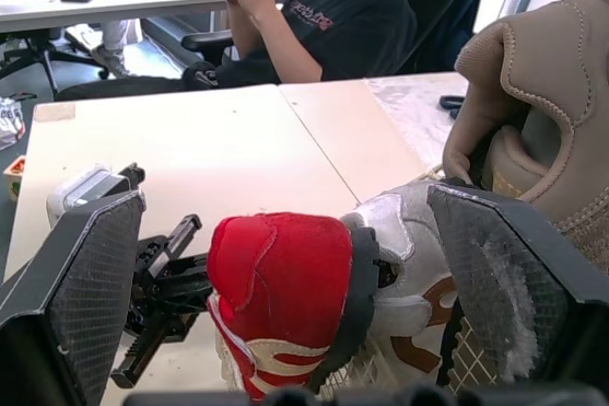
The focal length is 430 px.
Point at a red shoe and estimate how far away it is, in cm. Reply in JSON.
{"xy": [294, 278], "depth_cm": 15.8}
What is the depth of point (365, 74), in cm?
92.1
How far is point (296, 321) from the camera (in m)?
0.159
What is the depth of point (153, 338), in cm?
26.9
